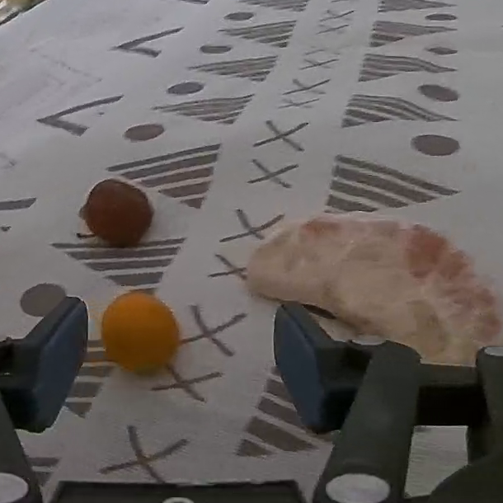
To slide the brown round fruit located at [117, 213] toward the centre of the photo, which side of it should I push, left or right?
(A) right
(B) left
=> (B)
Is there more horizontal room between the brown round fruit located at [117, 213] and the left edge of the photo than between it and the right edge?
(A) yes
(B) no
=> (B)
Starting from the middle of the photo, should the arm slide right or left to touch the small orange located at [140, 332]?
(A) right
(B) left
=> (B)
